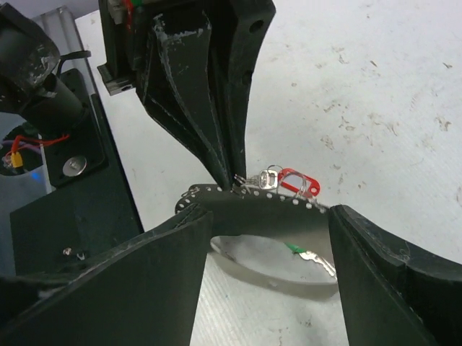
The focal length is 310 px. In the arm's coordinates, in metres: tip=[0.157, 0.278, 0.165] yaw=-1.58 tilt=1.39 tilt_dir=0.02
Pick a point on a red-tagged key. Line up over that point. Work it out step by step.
Red-tagged key: pixel (286, 172)
Where the gripper would land: (295, 279)
Offset right in the image ≈ -0.005 m
Offset up in the image ≈ 0.114 m
Image right, in the arm's axes = (cos(yaw), sin(yaw)) = (cos(-1.58), sin(-1.58)) = (-0.009, -1.000)
Image up, in the arm's axes = (-sin(yaw), cos(yaw)) = (1.000, -0.009)
Move = offset right · image right + offset up · image up = -0.005 · (-0.009, -1.000) + 0.114 · (1.000, -0.009) = (0.114, 0.004) m
Target = tip + move = (0.157, 0.278) + (0.114, 0.004) = (0.271, 0.282) m
Distance to move = √(0.114² + 0.004²) = 0.114 m
Lined up to begin with (within 0.02 m)? 0.114 ≥ 0.02, so no
